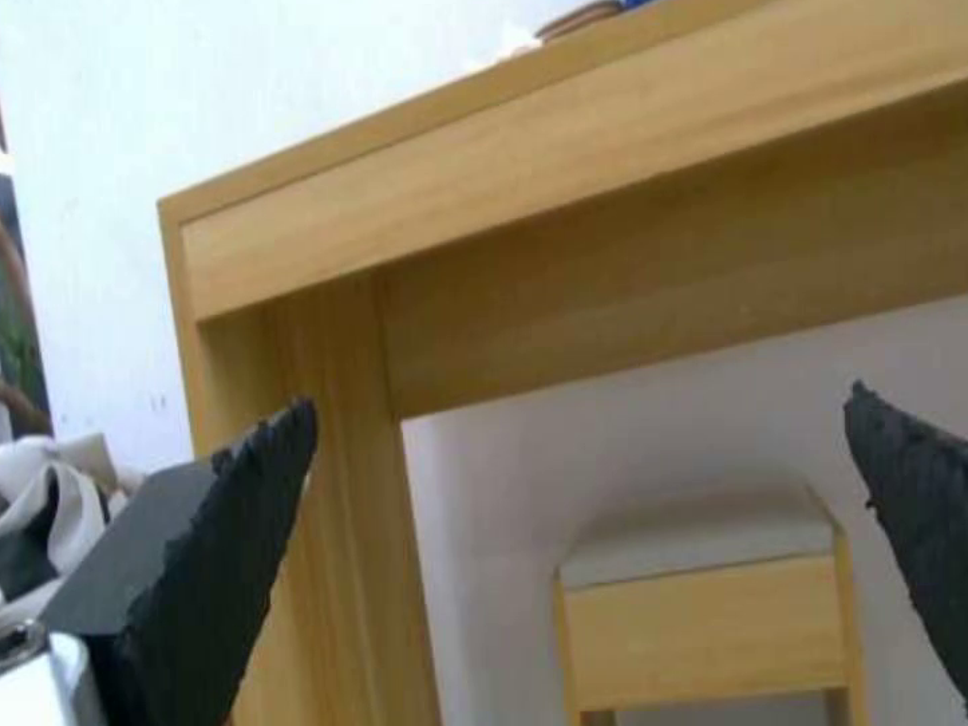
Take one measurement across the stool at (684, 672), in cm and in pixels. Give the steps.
True span ≈ 33.2 cm
Edges: (562, 685), (862, 654)
Apparent span = sqrt((862 - 562)^2 + (685 - 654)^2) = 302 px
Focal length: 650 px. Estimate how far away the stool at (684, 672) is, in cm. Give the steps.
Distance = focal length * true span / apparent span = 650 * 33.2 / 302 = 71.5 cm
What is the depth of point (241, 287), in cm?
66.8
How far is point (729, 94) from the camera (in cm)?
51.7
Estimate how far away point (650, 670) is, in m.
0.753
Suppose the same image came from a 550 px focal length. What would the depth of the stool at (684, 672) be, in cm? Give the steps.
Distance = focal length * true span / apparent span = 550 * 33.2 / 302 = 60.5 cm
